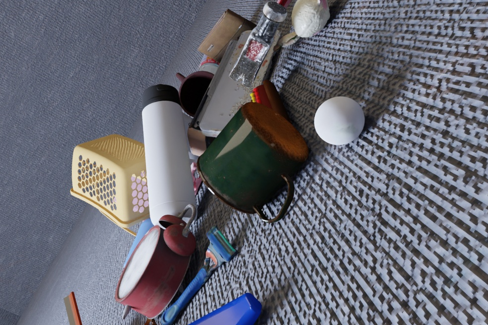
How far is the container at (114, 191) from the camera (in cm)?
84.2
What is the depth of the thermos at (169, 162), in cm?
70.8
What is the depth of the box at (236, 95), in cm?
74.0
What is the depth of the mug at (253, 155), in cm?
44.7
